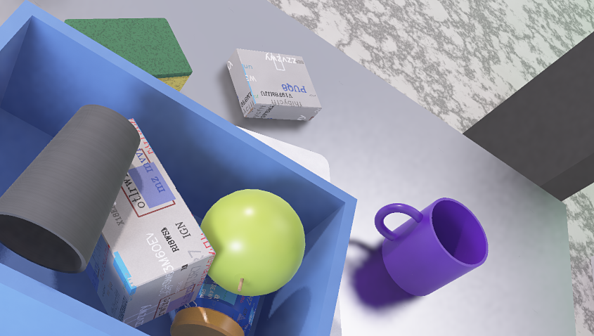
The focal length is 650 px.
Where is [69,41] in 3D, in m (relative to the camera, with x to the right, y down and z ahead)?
(-0.167, -0.093, 0.476)

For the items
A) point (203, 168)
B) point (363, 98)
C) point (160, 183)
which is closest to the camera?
point (160, 183)

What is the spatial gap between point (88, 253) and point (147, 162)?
0.10 m

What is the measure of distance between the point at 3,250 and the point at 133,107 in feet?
0.48

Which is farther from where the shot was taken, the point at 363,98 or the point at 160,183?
the point at 363,98

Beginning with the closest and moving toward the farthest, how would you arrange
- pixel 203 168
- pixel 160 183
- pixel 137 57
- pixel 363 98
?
pixel 160 183
pixel 203 168
pixel 137 57
pixel 363 98

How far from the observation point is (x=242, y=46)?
0.76 meters

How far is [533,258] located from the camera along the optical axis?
0.85m

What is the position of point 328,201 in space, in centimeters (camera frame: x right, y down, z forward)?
(2.6, 2.8, 54.1)

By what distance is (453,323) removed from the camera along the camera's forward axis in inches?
27.86

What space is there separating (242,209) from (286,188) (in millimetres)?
91

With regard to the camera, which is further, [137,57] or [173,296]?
[137,57]

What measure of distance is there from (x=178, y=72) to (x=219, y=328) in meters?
0.27

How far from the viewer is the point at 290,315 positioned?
0.51m

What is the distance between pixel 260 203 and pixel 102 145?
117mm

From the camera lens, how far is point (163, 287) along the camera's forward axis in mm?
434

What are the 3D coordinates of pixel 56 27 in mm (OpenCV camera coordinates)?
(-175, -102, 471)

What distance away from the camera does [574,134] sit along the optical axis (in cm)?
158.2

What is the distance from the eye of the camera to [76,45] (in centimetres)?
47.7

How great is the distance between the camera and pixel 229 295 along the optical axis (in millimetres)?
497

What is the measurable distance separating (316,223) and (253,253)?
12.8 cm

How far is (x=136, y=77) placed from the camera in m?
0.49
